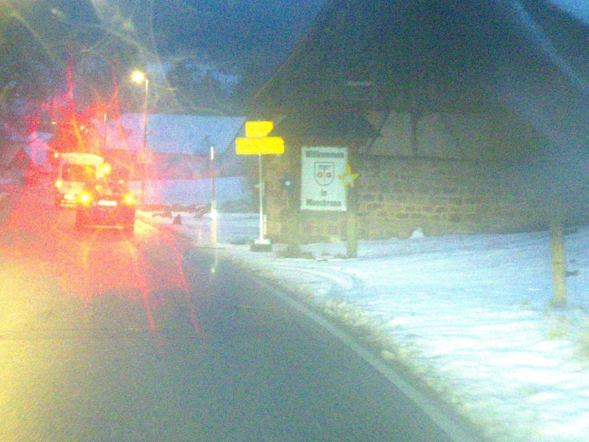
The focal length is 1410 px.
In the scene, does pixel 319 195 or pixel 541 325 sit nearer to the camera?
pixel 541 325

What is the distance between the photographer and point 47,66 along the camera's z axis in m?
54.5

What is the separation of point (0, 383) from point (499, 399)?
12.1 feet

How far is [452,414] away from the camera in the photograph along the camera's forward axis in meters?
9.61

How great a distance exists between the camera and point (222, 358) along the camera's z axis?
11874mm

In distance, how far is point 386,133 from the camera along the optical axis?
30867 millimetres

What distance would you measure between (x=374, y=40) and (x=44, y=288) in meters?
17.0

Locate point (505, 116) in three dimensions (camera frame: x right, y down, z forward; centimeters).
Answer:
(491, -241, 3262)

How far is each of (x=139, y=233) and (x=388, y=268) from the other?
1872cm

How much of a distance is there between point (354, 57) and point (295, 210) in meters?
5.55

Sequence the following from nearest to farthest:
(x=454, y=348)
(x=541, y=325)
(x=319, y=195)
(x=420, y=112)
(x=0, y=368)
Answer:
(x=0, y=368) < (x=454, y=348) < (x=541, y=325) < (x=319, y=195) < (x=420, y=112)

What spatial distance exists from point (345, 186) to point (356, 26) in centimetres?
882

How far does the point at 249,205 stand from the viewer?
31.0 m

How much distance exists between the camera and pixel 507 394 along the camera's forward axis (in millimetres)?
9940

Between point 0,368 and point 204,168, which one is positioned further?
point 204,168

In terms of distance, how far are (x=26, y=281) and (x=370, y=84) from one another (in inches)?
610

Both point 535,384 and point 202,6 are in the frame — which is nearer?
point 535,384

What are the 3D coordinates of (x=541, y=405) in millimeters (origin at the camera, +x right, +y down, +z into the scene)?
(1623, 1199, 9233)

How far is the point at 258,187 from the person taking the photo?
102 feet

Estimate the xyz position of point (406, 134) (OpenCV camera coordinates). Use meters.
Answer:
(2.71, -2.08, 34.10)

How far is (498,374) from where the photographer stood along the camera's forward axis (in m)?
10.8

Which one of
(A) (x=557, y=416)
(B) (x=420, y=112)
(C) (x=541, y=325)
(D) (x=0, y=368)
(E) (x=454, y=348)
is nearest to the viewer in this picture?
(A) (x=557, y=416)

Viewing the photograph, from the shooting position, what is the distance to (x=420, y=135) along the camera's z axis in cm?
3389
